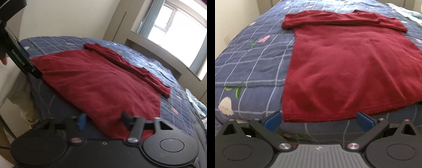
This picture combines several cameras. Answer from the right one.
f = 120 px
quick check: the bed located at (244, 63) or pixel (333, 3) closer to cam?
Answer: the bed located at (244, 63)
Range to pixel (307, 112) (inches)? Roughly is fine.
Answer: 7 inches
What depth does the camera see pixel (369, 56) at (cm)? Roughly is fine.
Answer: 22 centimetres
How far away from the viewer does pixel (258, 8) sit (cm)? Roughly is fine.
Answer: 154 centimetres
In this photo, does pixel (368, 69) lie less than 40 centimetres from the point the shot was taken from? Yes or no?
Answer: yes
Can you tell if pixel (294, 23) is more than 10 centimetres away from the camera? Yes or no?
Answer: yes
